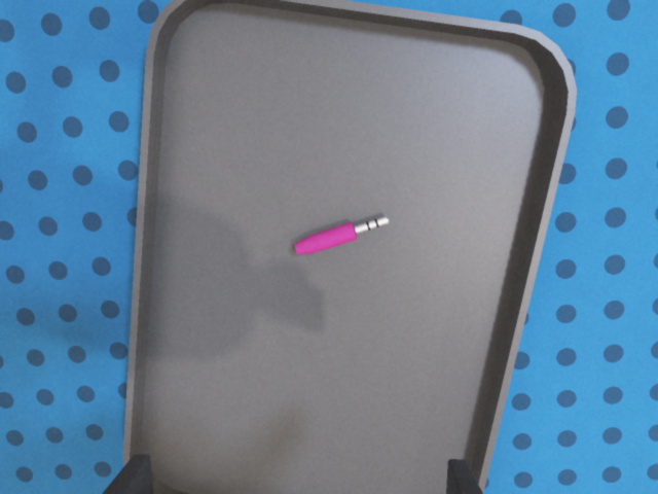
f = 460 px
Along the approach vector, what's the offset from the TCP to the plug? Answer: approximately 8.2 centimeters
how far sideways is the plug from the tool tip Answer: right by 0.8 centimeters
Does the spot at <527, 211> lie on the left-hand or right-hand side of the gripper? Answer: right
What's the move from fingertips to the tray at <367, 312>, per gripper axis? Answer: right by 2.1 centimeters; up by 1.3 centimeters; forward by 9.0 centimeters
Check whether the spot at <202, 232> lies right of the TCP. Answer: no
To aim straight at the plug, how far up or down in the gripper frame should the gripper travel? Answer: up by 4.6 centimeters
